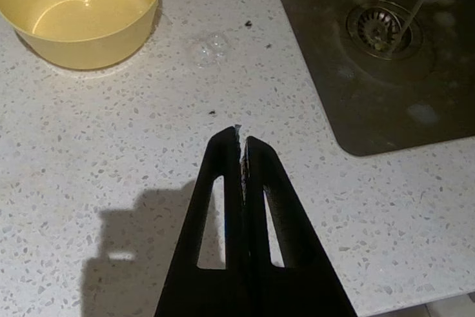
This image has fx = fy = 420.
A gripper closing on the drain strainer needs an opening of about 4 in.
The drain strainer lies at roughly 26 in from the camera.
